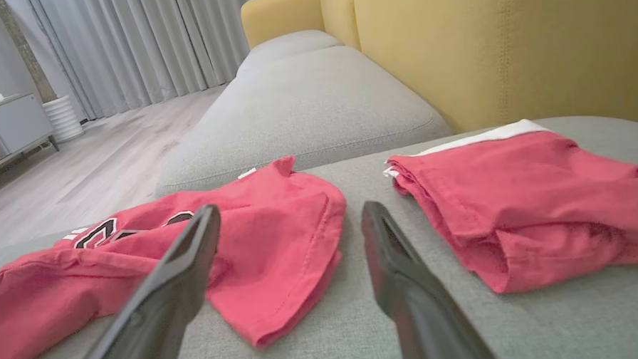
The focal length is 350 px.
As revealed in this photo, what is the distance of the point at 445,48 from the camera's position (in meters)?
0.665

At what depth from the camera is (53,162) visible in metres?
2.352

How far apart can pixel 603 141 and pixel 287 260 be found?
0.343 m

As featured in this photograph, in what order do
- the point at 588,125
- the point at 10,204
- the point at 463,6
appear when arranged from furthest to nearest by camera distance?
the point at 10,204, the point at 463,6, the point at 588,125

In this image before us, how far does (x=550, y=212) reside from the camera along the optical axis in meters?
0.214

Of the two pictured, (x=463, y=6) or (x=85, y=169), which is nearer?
(x=463, y=6)

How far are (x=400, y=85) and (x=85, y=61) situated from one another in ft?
12.280

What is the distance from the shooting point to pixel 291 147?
1.989 ft

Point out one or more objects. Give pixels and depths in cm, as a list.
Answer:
- yellow backrest (527, 8): 49.9 cm

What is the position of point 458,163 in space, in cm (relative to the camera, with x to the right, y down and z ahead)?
(10.6, -1.2, 28.0)

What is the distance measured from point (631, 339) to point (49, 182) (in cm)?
248.8

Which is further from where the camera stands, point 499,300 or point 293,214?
point 293,214

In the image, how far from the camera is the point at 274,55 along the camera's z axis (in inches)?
68.44

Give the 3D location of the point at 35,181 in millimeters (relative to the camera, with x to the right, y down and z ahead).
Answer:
(-1776, 10, 2025)

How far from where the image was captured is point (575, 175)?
26.9 centimetres

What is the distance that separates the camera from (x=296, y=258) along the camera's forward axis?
246 mm

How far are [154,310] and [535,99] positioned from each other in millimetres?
619

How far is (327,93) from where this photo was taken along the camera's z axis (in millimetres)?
766
